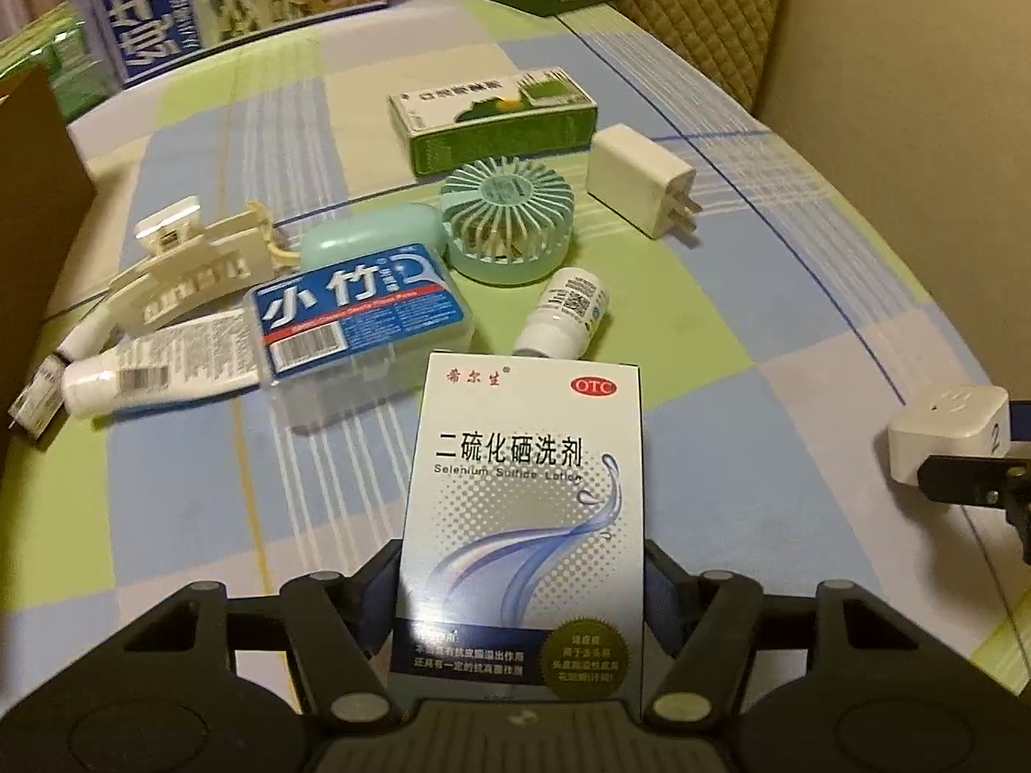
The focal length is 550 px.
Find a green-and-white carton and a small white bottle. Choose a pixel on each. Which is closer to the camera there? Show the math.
Green-and-white carton: at (494, 121), depth ≈ 27.2 cm
Small white bottle: at (564, 312), depth ≈ 21.0 cm
Compare the depths: 21.0 < 27.2
Closer to the camera: small white bottle
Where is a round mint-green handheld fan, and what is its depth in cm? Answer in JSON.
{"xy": [507, 223], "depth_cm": 22.7}
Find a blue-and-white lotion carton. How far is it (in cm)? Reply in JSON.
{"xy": [526, 510], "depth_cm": 13.4}
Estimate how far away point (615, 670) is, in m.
0.117
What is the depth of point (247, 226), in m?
0.232
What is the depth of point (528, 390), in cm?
14.9
